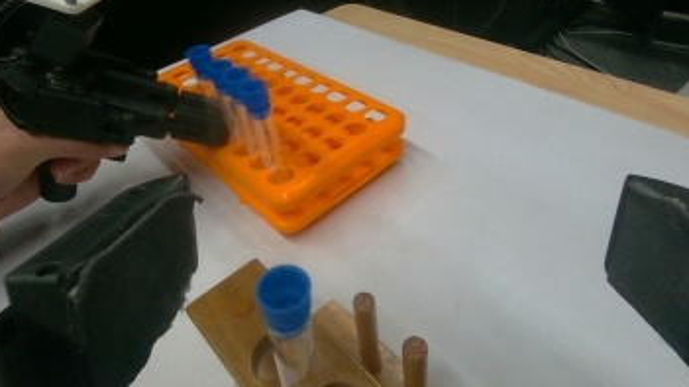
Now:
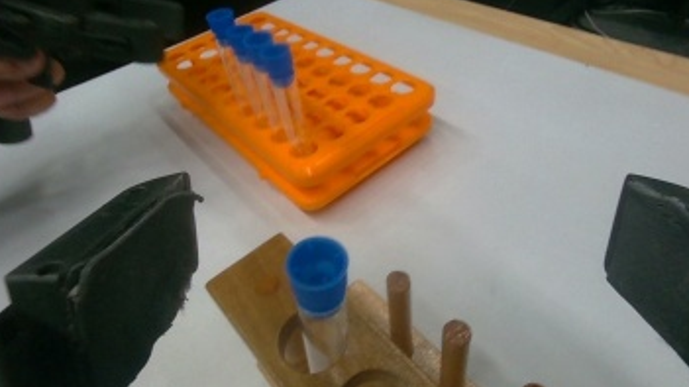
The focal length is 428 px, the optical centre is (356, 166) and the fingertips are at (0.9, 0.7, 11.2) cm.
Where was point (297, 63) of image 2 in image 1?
[276, 93]
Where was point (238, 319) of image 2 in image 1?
[215, 340]
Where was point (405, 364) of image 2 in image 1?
[366, 378]
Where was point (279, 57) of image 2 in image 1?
[256, 93]
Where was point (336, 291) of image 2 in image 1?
[301, 313]
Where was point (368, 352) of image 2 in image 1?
[332, 368]
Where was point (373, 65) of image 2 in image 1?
[349, 93]
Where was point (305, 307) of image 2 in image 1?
[273, 328]
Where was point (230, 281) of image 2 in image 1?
[208, 305]
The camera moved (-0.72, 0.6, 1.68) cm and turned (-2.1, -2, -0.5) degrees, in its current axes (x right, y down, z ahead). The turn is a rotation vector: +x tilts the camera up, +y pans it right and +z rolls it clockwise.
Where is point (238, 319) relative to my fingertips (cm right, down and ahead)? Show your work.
In image 1: (215, 340)
Lens distortion: small
Corrected for the turn = (215, 340) rotated by (2.1, 2, 0.5) degrees = (232, 319)
Disparity in x = 232 - 238 = -6 px, too small to triangulate
Depth ~ 14.6 cm
Right of the camera = (x - centre x) * depth / focal length = (238 - 356) * 14.6 / 428 = -4.0 cm
Down from the camera = (y - centre y) * depth / focal length = (319 - 166) * 14.6 / 428 = 5.2 cm
Offset = (right, down, depth) - fingertips = (-4.0, 5.2, 14.6) - (0.9, 0.7, 11.2) = (-4.9, 4.5, 3.4) cm
Would closing now pinch that exact spot? no
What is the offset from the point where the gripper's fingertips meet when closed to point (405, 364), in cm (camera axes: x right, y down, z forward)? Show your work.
In image 1: (366, 378)
Lens distortion: small
Corrected for the turn = (366, 378) rotated by (2.1, 2, 0.5) degrees = (379, 359)
Disparity in x = 379 - 405 = -26 px
Pixels from centre = 379 - 356 = 23 px
Depth = (focal length * move right - pixels from centre * move ahead) / disparity = (428 * (-0.72) - 23 * 1.68) / (-26) = (-308.16 - 38.64) / (-26) = -346.8 / (-26) = 13.3 cm
Right of the camera = (x - centre x) * depth / focal length = (405 - 356) * 13.3 / 428 = 1.5 cm
Down from the camera = (y - centre y) * depth / focal length = (364 - 166) * 13.3 / 428 = 6.2 cm
Offset = (right, down, depth) - fingertips = (1.5, 6.2, 13.3) - (0.9, 0.7, 11.2) = (0.6, 5.5, 2.1) cm
Would closing now pinch that exact spot? no
